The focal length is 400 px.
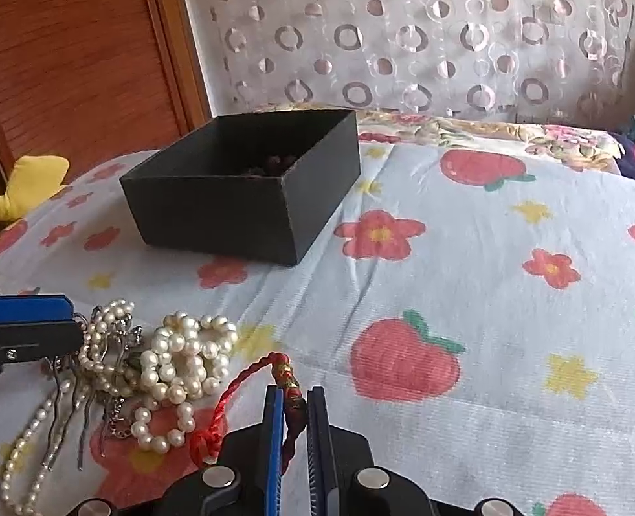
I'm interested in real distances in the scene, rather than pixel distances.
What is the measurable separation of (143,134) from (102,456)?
124.0 centimetres

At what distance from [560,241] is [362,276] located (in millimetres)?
132

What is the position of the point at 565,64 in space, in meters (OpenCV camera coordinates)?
(1.219, -0.983, 1.515)

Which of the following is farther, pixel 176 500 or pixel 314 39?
pixel 314 39

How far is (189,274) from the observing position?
0.240m

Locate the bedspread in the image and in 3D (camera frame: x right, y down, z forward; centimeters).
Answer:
[523, 318], at (10.2, 2.7, 17.5)

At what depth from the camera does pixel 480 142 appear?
1090mm

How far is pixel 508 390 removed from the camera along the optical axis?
145 millimetres

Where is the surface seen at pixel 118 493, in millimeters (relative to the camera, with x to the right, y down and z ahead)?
(-79, 92, 124)

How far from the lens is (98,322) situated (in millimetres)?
187

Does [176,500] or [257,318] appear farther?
[257,318]

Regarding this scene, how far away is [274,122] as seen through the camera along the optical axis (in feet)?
1.024

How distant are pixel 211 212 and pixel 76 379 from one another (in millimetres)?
123

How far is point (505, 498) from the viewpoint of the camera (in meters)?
0.108

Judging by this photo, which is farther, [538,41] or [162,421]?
[538,41]

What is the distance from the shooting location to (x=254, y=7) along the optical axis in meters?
1.871

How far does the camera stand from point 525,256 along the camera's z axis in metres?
0.213

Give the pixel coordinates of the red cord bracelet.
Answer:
[232, 408]

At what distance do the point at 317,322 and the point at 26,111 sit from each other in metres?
0.995
